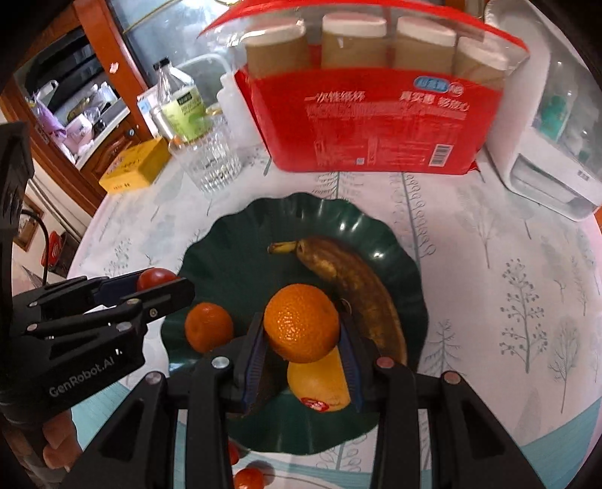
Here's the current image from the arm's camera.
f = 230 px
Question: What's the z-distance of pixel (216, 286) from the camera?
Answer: approx. 8.8 in

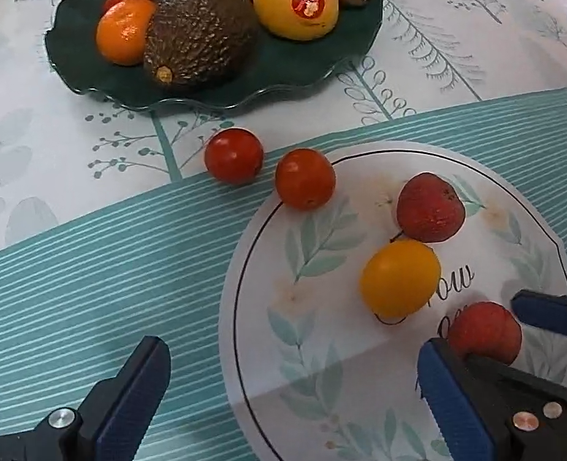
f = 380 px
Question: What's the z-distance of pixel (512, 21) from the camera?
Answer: approx. 11.5 in

